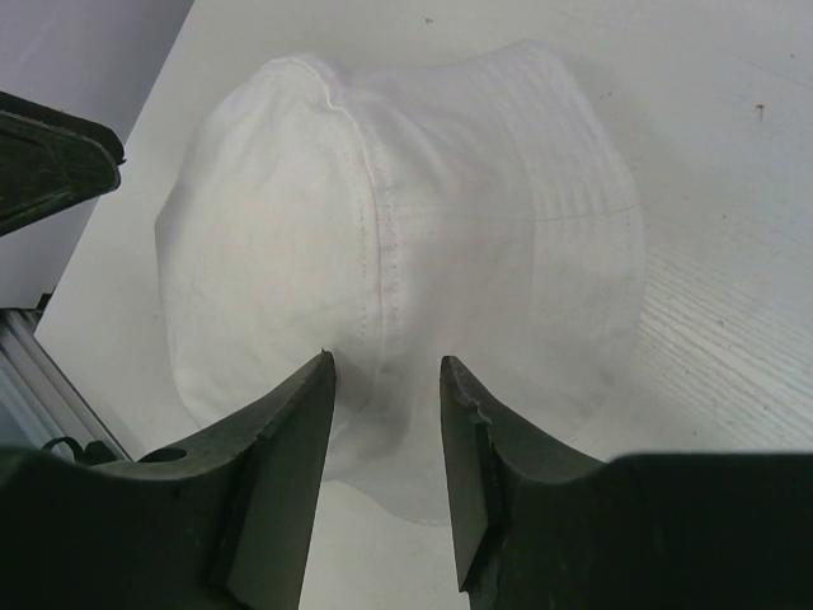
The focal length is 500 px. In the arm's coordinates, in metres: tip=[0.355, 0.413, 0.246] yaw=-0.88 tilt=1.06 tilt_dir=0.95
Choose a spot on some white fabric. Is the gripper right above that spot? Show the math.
White fabric: at (396, 219)
Spot straight below the gripper: (393, 368)
Offset right in the picture ≈ 0.004 m
Offset up in the picture ≈ 0.044 m
Picture right, in the arm's axes = (cos(yaw), sin(yaw)) = (cos(-0.88), sin(-0.88)) = (0.637, -0.771)
Picture up, in the arm's axes = (-sin(yaw), cos(yaw)) = (0.771, 0.637)
Move = offset right * picture right + offset up * picture up = 0.004 * (0.637, -0.771) + 0.044 * (0.771, 0.637) = (0.036, 0.025) m
Goal = tip + move = (0.355, 0.413) + (0.036, 0.025) = (0.391, 0.438) m
Distance to move = sqrt(0.036^2 + 0.025^2) = 0.044 m
Lined up (within 0.02 m)? 0.044 >= 0.02, so no
